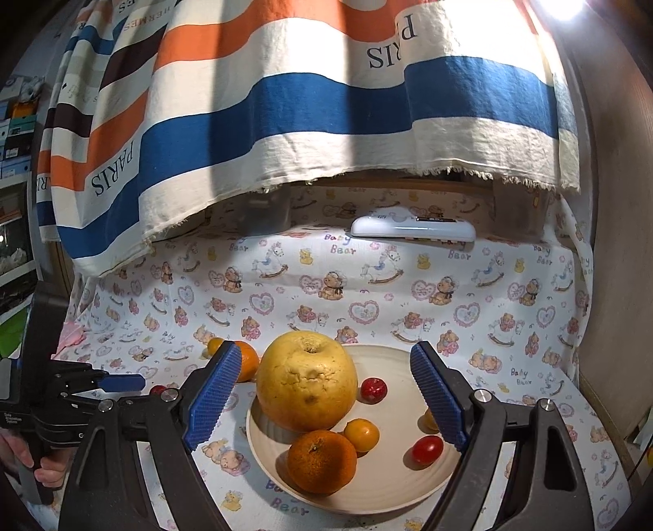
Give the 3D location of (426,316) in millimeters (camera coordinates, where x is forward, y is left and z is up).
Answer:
(285, -122, -50)

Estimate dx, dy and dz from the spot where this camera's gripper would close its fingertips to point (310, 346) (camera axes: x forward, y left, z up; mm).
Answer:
(69, 14, -22)

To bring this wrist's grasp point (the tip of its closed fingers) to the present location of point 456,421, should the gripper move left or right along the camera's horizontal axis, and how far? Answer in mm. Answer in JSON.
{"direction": "right", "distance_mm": 40}

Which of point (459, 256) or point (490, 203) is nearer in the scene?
point (459, 256)

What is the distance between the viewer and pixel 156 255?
0.336m

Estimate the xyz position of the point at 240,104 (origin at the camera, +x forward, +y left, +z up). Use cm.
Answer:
(21.4, 9.3, 18.6)

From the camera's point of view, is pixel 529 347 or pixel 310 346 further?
pixel 529 347

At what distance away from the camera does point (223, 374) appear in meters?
0.092

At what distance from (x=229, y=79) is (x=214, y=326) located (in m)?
0.337

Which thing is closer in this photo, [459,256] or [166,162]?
[166,162]

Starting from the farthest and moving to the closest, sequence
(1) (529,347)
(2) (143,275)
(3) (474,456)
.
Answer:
(2) (143,275)
(1) (529,347)
(3) (474,456)

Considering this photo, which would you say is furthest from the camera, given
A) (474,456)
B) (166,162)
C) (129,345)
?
(129,345)

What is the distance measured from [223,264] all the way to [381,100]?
0.968 ft

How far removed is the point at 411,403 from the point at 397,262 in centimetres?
15.0

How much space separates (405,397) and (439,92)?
0.962 feet

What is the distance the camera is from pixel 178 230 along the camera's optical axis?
36.3cm

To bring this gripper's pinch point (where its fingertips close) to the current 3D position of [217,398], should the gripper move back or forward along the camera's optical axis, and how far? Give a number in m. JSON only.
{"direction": "back", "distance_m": 0.046}

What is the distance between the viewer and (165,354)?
296mm

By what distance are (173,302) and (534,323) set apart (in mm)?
539

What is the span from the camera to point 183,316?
0.354 meters

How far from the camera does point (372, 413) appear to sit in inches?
8.12

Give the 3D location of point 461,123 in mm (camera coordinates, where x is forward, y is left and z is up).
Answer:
(164, -117, 131)

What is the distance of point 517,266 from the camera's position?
0.793ft

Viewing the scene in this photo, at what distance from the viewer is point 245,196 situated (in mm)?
300

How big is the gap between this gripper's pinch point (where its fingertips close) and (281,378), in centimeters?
6.5

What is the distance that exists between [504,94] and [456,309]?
0.807 feet

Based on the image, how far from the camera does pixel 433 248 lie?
0.255 metres
